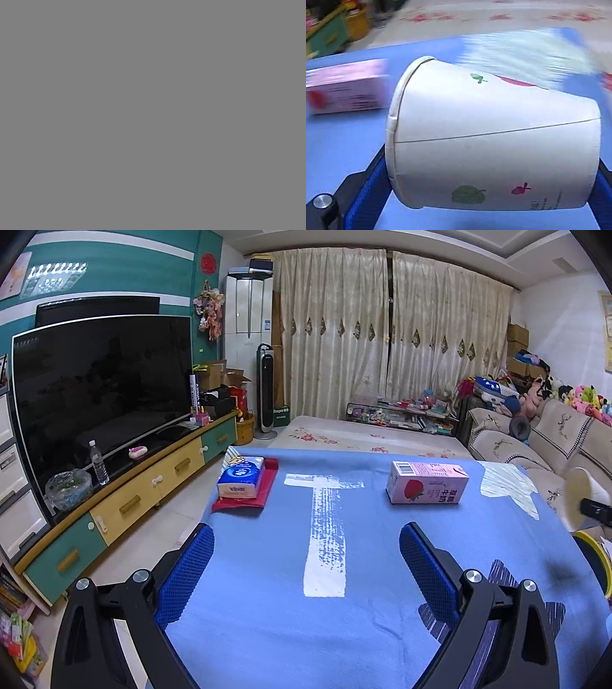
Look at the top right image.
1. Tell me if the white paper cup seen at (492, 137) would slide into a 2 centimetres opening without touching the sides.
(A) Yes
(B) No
(B) No
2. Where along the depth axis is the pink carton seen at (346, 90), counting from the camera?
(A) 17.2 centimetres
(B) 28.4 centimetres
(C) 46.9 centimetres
(B) 28.4 centimetres
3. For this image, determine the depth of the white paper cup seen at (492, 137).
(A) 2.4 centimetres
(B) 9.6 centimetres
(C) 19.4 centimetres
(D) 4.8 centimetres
(B) 9.6 centimetres
